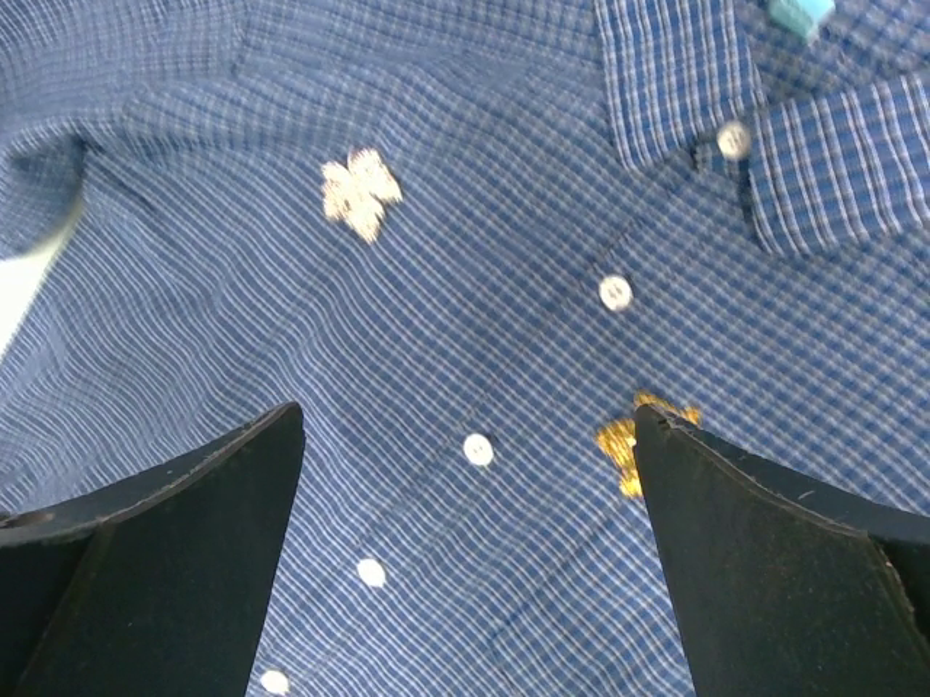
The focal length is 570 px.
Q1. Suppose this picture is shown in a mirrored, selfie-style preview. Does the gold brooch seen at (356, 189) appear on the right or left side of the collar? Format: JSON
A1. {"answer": "right"}

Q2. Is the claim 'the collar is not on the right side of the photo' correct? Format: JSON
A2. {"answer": "no"}

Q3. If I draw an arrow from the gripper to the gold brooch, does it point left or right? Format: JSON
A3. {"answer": "left"}

